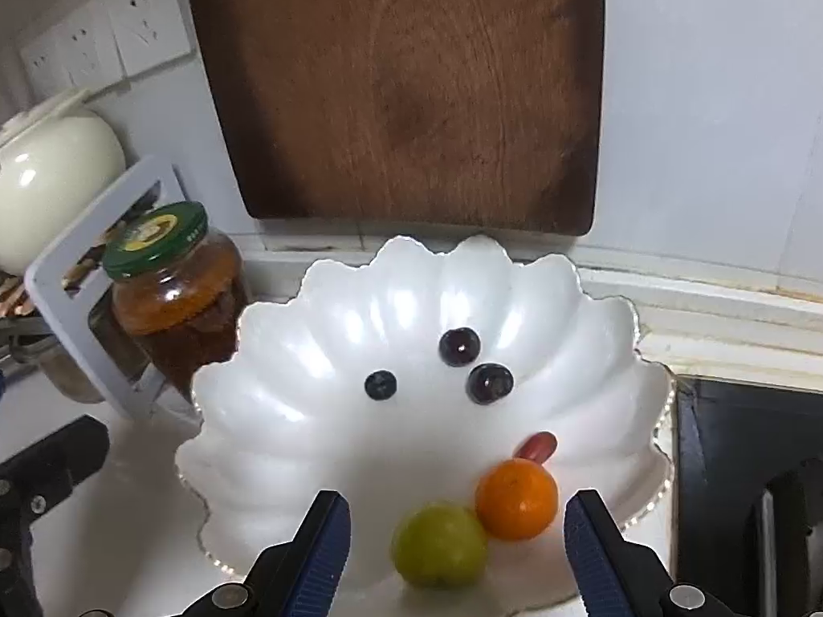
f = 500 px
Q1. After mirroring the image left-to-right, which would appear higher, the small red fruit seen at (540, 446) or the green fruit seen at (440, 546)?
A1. The small red fruit

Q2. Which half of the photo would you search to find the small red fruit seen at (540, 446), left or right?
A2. Right

